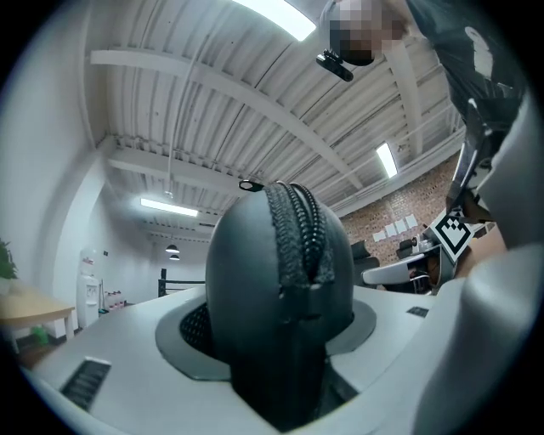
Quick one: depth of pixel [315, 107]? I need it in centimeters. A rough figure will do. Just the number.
146
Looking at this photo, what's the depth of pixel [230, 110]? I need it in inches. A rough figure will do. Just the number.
56
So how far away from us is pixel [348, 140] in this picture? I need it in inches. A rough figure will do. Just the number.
77
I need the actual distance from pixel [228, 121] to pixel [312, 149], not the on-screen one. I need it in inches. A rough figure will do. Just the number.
60
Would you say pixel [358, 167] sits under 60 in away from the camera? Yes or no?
no
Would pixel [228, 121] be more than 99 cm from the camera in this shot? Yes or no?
yes
